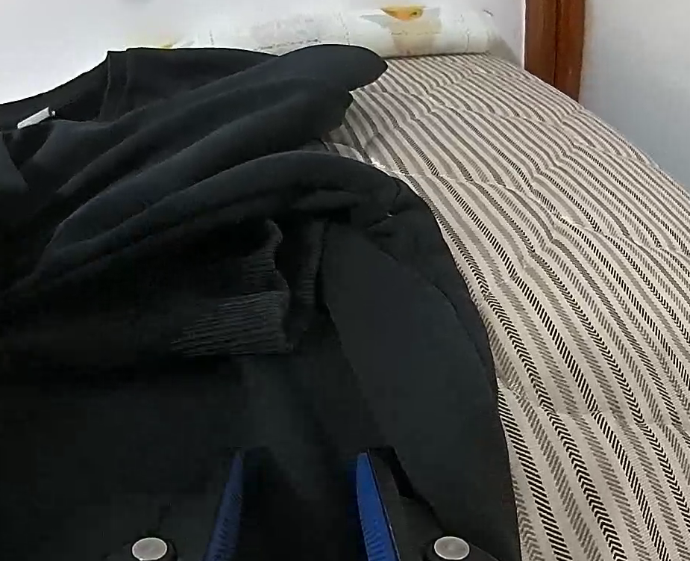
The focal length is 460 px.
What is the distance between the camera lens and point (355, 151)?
286mm

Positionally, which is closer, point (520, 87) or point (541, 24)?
point (520, 87)

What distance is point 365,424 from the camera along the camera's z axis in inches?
4.98

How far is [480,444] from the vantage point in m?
0.112

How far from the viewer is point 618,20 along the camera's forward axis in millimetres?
360

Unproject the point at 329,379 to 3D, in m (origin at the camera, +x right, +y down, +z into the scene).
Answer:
(-0.005, 0.030, 0.139)

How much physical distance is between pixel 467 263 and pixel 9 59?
49.6 cm

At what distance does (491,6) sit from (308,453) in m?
0.531

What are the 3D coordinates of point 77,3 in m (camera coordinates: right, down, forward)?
(-0.256, -0.296, 0.350)

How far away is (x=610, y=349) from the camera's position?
159 mm

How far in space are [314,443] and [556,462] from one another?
8.0 cm

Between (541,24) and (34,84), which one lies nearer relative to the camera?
(34,84)

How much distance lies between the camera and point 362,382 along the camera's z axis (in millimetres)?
134

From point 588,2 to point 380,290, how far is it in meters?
0.476

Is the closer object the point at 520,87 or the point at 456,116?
the point at 456,116

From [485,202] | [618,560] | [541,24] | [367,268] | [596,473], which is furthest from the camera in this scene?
[541,24]

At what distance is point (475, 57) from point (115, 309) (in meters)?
0.445

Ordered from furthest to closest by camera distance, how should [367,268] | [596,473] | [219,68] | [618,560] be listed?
[219,68] → [367,268] → [596,473] → [618,560]

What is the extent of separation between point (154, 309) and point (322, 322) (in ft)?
0.191

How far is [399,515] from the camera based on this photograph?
86 mm

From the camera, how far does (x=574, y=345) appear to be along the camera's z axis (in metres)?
0.163

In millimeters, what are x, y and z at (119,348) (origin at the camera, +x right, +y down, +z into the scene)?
(-76, 21, 141)

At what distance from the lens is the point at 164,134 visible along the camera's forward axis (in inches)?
8.56
